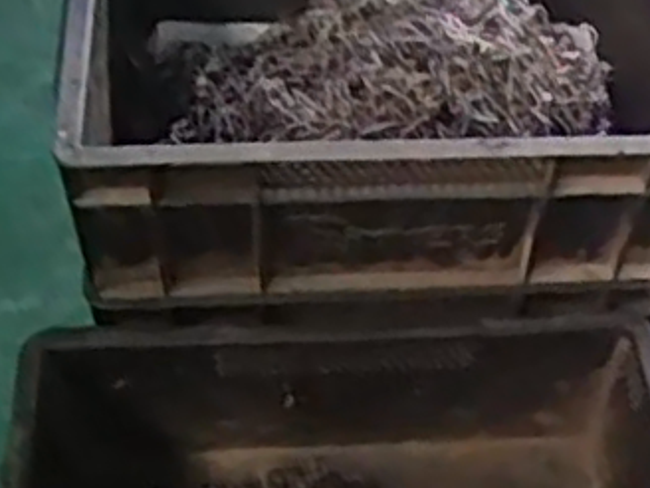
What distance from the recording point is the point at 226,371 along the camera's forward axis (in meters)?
0.65

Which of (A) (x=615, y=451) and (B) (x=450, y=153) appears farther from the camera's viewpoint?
(A) (x=615, y=451)

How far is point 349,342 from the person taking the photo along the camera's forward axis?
2.115 feet

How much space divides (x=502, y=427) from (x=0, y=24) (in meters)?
0.63

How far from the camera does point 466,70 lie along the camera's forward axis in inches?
25.09

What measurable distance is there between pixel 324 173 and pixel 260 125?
0.10m

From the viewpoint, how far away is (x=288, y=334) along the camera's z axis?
0.64m

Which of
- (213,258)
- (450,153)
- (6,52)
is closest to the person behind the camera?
(450,153)

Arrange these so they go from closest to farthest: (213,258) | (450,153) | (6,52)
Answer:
(450,153) → (213,258) → (6,52)

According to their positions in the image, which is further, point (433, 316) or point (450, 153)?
point (433, 316)

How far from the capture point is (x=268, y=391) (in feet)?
2.20

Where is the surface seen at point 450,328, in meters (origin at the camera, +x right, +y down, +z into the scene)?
(0.069, 0.046, 0.648)

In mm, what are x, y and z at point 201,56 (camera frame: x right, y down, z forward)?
(-77, -117, 753)

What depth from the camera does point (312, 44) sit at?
70.0 cm

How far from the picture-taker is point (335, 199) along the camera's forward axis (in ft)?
1.99

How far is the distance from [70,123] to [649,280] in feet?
1.08

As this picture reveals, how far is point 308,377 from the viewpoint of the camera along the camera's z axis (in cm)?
66.2

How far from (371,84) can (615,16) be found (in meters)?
0.20

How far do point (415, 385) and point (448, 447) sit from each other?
7.5 cm

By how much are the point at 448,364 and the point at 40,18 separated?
631 millimetres

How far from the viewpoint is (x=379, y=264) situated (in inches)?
25.95

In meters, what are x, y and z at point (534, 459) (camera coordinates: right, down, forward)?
(0.128, 0.132, 0.722)

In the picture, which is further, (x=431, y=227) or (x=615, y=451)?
(x=615, y=451)
